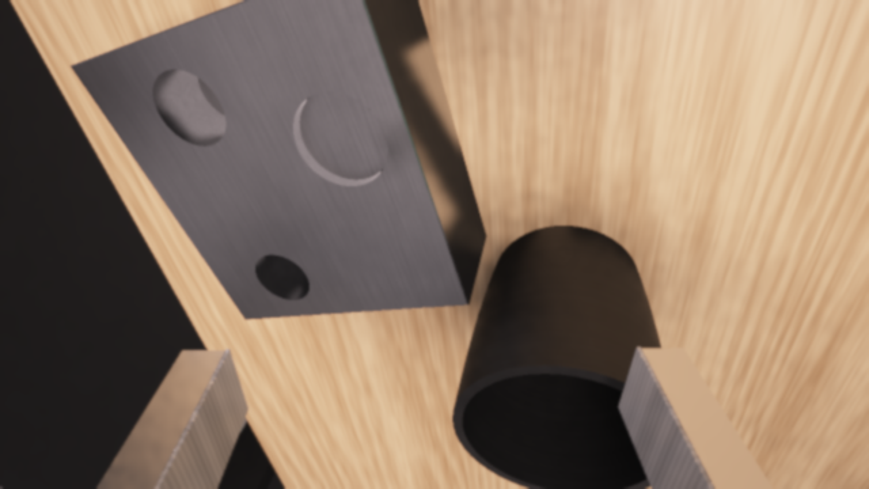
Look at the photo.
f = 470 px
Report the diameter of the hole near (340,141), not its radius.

31 millimetres

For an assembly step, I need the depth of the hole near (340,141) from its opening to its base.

4 millimetres

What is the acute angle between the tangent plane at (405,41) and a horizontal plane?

90°

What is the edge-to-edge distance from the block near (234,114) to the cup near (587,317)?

7 millimetres

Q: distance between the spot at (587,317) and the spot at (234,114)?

129 millimetres

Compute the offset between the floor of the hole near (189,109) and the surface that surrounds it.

23 millimetres

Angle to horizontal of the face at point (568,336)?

89°

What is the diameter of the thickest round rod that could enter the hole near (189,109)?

26 millimetres

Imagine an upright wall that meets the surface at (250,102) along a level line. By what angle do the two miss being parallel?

90°

